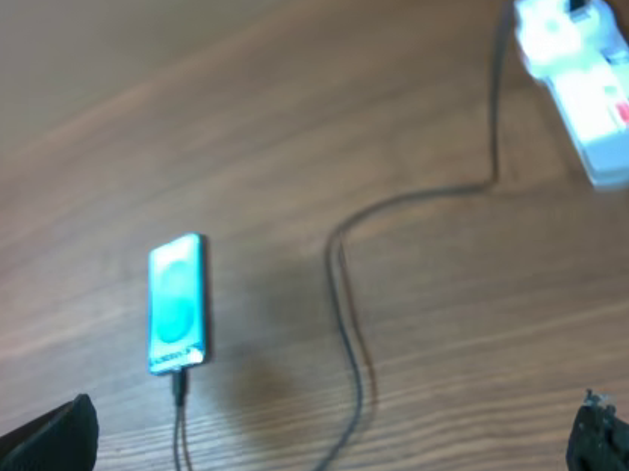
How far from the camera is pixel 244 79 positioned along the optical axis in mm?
642

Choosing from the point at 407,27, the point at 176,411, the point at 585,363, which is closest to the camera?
the point at 585,363

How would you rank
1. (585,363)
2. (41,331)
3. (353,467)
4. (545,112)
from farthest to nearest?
(41,331)
(545,112)
(353,467)
(585,363)

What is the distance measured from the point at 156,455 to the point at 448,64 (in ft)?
1.576

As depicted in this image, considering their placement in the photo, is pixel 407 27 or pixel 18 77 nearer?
pixel 407 27

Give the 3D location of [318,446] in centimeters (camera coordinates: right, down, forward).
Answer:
(0.4, 17.2, 39.4)

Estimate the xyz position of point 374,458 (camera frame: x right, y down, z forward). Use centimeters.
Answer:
(4.6, 17.2, 37.1)

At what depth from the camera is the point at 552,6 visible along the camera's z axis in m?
0.400

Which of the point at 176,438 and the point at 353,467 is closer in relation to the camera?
the point at 353,467

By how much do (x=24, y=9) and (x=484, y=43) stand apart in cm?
56.7

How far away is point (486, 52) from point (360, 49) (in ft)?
0.483

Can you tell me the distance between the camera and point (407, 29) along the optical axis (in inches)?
21.65

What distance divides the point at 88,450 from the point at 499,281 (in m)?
0.349

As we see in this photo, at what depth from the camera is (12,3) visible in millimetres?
633

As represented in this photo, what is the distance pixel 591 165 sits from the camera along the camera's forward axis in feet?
1.207

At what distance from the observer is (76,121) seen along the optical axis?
0.785 metres

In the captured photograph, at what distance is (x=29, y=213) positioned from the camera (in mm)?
733

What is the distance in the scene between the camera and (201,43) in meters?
0.711

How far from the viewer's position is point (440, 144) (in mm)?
465

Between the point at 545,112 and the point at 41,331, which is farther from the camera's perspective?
the point at 41,331

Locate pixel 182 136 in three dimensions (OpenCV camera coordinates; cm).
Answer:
(-17.1, -12.9, 64.8)

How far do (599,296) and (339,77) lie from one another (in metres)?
0.361

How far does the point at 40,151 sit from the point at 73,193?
153 millimetres
